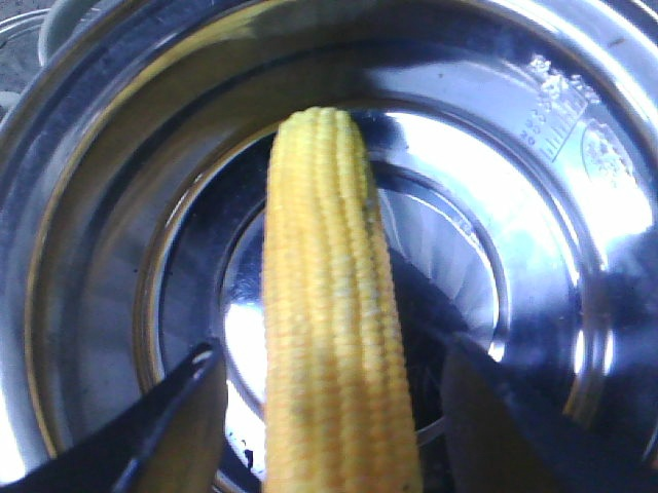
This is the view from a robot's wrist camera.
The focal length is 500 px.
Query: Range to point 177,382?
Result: Somewhere near 9.1 cm.
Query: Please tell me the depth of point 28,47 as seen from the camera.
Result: Around 35.0 cm.
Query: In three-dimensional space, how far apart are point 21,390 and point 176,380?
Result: Roughly 9.4 cm in a straight line.
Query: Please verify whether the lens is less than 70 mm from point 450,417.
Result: Nope
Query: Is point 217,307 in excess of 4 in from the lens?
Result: Yep
